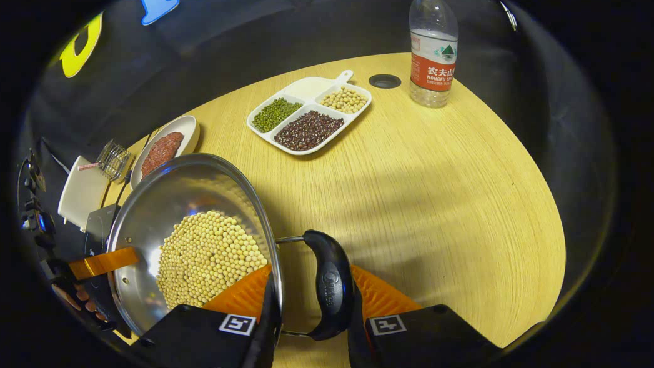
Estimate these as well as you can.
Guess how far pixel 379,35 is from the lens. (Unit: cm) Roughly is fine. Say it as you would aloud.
thirty-three centimetres
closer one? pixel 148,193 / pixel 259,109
pixel 148,193
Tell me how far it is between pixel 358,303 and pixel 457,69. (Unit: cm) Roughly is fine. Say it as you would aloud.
sixty-two centimetres
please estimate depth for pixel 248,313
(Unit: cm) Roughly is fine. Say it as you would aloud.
seven centimetres
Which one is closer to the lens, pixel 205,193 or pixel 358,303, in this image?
pixel 358,303
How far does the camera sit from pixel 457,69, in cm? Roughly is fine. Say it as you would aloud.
thirty-eight centimetres
